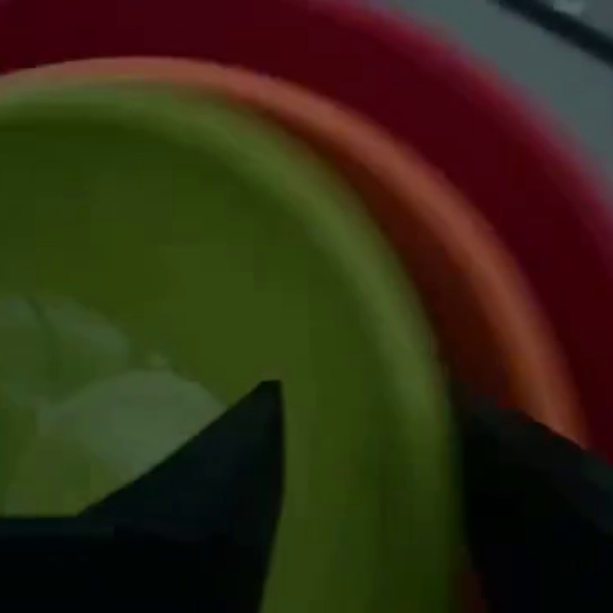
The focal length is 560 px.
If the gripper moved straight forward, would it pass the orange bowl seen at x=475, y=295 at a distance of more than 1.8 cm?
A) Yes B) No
A
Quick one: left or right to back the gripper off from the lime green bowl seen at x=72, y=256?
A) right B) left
A
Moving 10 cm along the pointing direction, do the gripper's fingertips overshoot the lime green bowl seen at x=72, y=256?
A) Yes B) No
A
